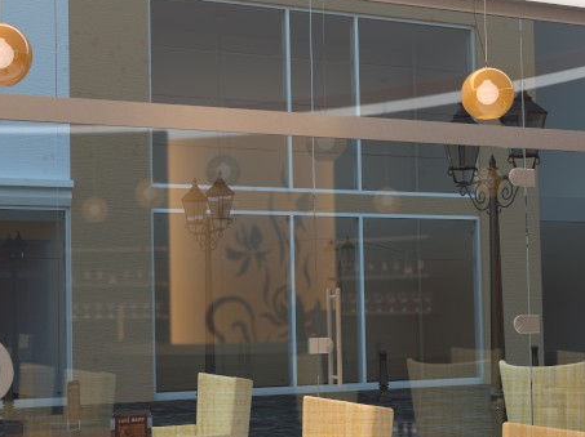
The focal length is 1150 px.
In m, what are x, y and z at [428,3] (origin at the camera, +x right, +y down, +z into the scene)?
(0.89, -1.41, 7.64)

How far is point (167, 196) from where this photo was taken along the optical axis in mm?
6670

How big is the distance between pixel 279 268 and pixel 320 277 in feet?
0.96

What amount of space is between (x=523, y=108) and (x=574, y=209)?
0.80 m

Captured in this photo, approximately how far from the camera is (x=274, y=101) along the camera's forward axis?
23.1 ft

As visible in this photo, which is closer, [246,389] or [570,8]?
[246,389]

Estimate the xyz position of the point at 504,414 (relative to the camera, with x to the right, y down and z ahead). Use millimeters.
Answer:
(1408, 1308, 7661)

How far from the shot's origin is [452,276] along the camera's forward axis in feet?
24.8

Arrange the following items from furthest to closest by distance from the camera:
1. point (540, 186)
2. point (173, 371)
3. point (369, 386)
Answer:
point (540, 186) > point (369, 386) > point (173, 371)

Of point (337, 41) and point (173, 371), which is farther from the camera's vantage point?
point (337, 41)

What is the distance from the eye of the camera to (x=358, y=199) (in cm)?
728

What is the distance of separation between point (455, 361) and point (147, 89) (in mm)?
2683

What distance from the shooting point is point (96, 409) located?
20.9 ft

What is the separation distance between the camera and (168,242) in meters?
6.65

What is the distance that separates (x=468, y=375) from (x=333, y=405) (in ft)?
8.29

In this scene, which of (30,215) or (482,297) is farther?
(482,297)

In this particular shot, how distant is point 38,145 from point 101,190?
0.44 meters

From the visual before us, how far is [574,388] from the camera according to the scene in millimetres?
7950

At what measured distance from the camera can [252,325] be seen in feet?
22.5

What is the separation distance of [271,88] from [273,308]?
1352 millimetres

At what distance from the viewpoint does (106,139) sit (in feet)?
21.4

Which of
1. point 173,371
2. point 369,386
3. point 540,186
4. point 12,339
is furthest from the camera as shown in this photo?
point 540,186

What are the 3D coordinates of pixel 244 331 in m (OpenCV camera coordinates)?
(-0.29, 0.68, 6.83)
